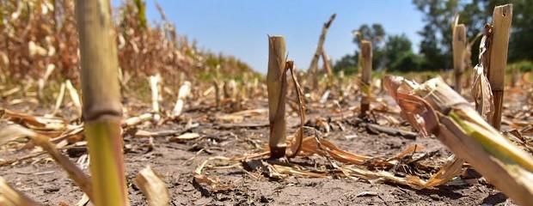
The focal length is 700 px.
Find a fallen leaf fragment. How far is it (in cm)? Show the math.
Pixel: (209, 184)
Edges: (192, 181), (229, 188)
Span in the image = sqrt((229 - 192)^2 + (188 - 181)^2) = 38 px
Physical span: about 5.4 cm
Distance from the camera = focal length * physical span / span in the image = 700 * 5.4 / 38 = 99.5 cm
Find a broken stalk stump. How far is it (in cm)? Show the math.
Pixel: (499, 57)
Edges: (494, 127), (503, 5)
Span in the image = sqrt((503 - 494)^2 + (127 - 5)^2) = 122 px
Physical span: about 16.0 cm
Distance from the camera = focal length * physical span / span in the image = 700 * 16.0 / 122 = 91.8 cm
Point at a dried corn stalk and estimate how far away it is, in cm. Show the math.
Pixel: (277, 95)
Edges: (276, 36), (278, 157)
Span in the image = sqrt((278 - 276)^2 + (157 - 36)^2) = 121 px
Physical span: about 18.8 cm
Distance from the camera = focal length * physical span / span in the image = 700 * 18.8 / 121 = 108.8 cm
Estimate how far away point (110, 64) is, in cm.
62.9
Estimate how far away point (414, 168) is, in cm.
106.8
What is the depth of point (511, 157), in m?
0.638
